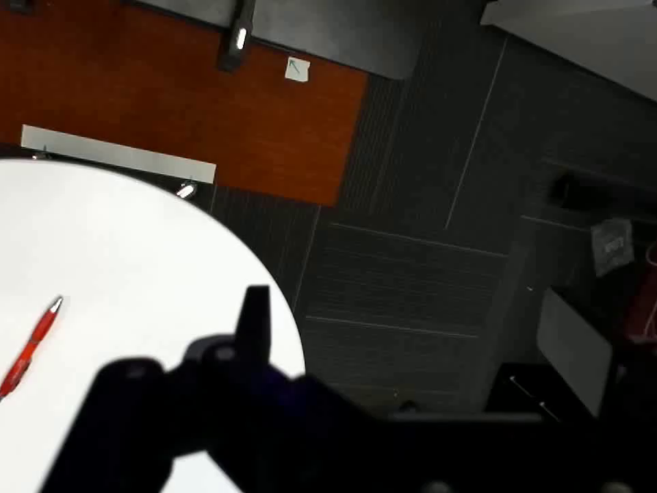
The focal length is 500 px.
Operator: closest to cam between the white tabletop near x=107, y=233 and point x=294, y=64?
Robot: white tabletop near x=107, y=233
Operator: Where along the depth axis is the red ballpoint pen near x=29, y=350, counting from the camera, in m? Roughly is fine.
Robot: 0.53
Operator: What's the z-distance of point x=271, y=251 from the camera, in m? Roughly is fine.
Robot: 1.65
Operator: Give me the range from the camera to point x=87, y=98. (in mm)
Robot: 1263
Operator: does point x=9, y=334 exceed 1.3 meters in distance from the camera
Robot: no
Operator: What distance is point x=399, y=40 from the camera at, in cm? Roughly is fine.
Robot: 87
